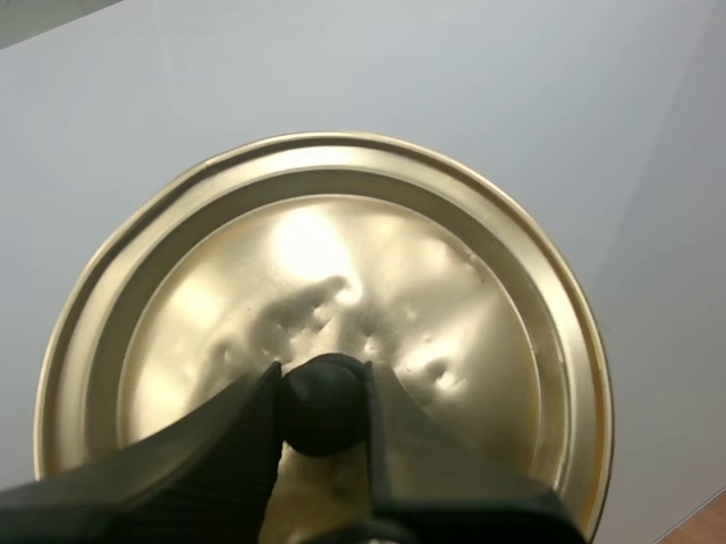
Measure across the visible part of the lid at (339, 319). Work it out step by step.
Actual size ≈ 16.4 cm
Edge pixels: (74, 290), (602, 349)
Size in pixels = √((602 - 74)² + (349 - 290)²) = 531 px
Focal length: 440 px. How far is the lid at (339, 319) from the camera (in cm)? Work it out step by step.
Depth = focal length · actual size / size in pixels = 440 · 16.4 / 531 = 13.6 cm
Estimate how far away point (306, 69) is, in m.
0.402
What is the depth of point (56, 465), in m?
0.130
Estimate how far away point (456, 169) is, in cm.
14.4
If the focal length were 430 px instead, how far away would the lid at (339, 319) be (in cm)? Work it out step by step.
Depth = focal length · actual size / size in pixels = 430 · 16.4 / 531 = 13.3 cm
